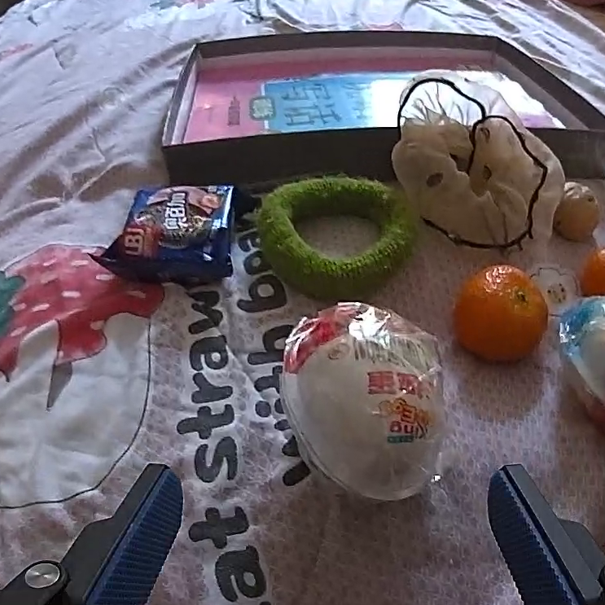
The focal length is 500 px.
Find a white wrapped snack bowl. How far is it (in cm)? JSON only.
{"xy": [365, 401], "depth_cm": 13.8}
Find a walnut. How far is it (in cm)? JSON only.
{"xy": [576, 209], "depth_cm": 24.4}
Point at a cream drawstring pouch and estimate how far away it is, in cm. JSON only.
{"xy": [475, 173], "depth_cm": 25.6}
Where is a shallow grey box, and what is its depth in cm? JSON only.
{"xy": [267, 152], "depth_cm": 26.6}
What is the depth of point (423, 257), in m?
0.240
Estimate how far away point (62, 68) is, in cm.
43.0
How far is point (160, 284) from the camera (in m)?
0.223
